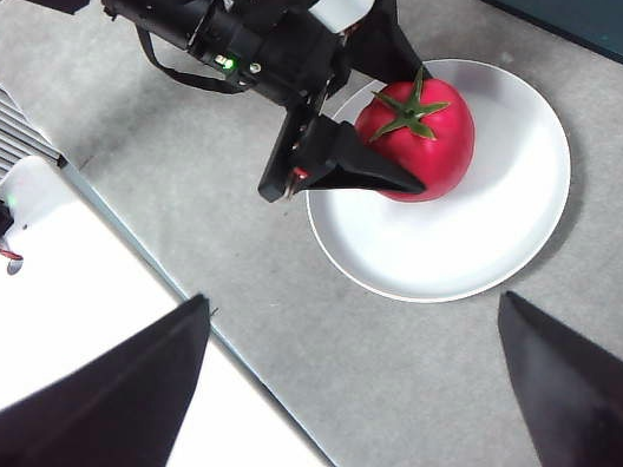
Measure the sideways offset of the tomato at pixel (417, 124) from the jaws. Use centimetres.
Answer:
right 3.7 cm
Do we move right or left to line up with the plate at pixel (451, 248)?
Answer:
right
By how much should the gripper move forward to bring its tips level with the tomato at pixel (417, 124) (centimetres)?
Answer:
20.2 cm
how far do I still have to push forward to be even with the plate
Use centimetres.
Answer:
21.4 cm
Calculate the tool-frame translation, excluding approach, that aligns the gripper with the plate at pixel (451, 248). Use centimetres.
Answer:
right 6.5 cm, down 9.9 cm
